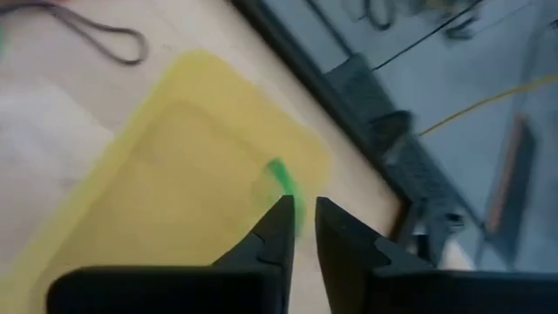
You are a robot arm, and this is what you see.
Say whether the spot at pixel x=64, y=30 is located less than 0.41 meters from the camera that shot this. yep
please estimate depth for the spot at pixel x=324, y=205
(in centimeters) 9.6
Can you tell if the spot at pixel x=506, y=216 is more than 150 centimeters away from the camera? yep
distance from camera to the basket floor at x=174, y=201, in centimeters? 21.5
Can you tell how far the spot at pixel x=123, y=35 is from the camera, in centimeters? 21.5
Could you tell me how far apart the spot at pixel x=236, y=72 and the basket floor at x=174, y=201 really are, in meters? 0.127
